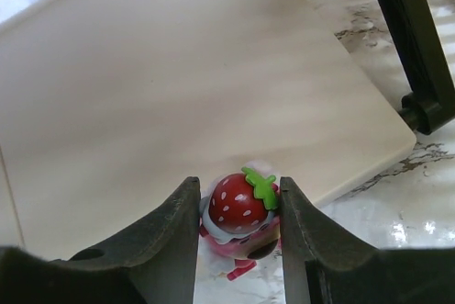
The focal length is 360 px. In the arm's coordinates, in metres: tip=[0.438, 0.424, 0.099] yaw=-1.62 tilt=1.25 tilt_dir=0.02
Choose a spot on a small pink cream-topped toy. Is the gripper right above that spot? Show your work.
Small pink cream-topped toy: pixel (239, 221)
Going straight down, the gripper lands at: (240, 188)
Offset right in the image: about 0.004 m
Offset up in the image: about -0.016 m
Image right, in the arm's axes = (cos(yaw), sin(yaw)) = (cos(-1.62), sin(-1.62)) = (-0.049, -0.999)
Image up, in the arm's axes = (-sin(yaw), cos(yaw)) = (0.999, -0.049)
Move = offset right * image right + offset up * image up = 0.004 * (-0.049, -0.999) + (-0.016) * (0.999, -0.049) = (-0.016, -0.003) m
Goal = tip + move = (0.438, 0.424) + (-0.016, -0.003) = (0.422, 0.421) m
Distance to move = sqrt((-0.016)^2 + (-0.003)^2) = 0.016 m
Lined up (within 0.02 m)? 0.016 < 0.02, so yes
